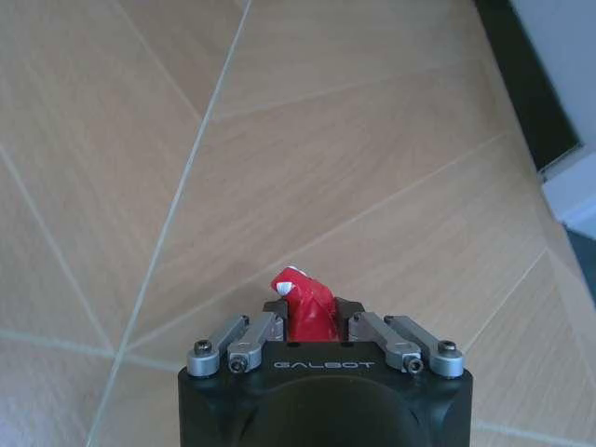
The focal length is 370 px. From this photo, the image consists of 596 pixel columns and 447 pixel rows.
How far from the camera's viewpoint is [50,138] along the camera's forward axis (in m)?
0.26

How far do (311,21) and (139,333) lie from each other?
438mm

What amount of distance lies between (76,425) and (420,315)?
247 mm

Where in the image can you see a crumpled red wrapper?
(304, 307)

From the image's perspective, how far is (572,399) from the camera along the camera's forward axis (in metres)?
0.32

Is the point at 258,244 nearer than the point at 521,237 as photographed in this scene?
Yes

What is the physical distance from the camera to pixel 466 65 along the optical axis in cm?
59.8

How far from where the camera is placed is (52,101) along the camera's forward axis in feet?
0.89

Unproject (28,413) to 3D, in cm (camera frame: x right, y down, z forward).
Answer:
(-13.2, 9.3, 17.9)

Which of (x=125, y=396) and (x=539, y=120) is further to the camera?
(x=539, y=120)

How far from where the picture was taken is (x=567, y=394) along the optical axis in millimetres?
319

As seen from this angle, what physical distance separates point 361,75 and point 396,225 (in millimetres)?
220

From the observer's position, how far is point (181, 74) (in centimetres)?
33.8

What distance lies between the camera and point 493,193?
437 millimetres

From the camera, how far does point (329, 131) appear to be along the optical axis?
37.6 centimetres

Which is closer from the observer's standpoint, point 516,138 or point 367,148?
point 367,148

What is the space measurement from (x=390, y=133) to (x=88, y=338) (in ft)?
1.16

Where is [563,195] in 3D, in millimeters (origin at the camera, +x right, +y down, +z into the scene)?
(340, -39, 454)
